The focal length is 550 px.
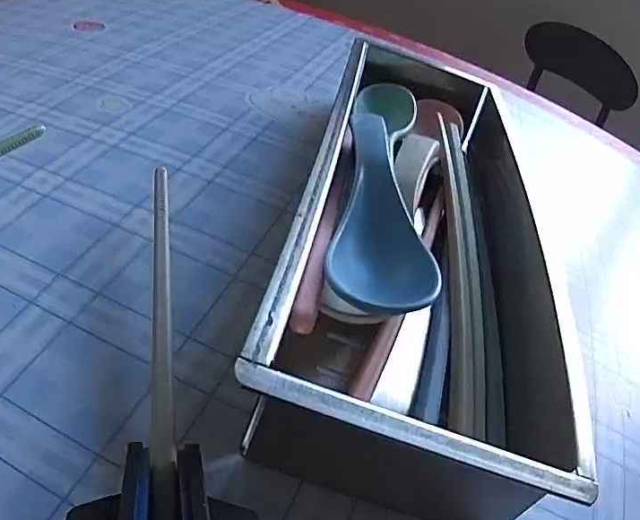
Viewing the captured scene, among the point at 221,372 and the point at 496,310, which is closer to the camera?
the point at 221,372

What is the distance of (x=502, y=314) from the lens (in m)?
0.213

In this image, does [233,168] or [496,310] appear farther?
[233,168]

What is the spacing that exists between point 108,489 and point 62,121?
0.199m

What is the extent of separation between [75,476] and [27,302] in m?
0.067

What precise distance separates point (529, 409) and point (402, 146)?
0.135 metres

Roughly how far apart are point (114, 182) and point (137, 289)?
0.067 meters

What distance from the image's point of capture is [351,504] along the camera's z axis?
14.3 centimetres

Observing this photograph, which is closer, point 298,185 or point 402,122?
point 298,185

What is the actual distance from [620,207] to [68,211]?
370 mm

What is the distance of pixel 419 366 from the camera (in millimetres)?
191

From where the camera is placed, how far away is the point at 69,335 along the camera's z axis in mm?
157

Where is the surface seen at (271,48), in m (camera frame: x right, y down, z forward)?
(-0.030, -0.162, 0.403)

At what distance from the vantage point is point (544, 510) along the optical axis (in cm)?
15.9

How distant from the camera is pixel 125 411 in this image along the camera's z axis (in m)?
0.144

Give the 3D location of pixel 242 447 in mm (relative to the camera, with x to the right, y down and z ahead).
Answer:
(-20, 51, 143)

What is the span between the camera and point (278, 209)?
0.237m

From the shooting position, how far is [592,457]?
0.126m

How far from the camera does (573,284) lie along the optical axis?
0.266m

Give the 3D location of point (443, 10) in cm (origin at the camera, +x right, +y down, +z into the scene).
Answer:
(30.5, -54.9, 113.2)

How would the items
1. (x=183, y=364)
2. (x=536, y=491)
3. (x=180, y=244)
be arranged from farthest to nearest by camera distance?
(x=180, y=244) → (x=183, y=364) → (x=536, y=491)

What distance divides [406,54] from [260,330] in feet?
0.881

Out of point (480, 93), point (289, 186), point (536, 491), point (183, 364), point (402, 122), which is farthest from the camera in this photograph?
point (480, 93)
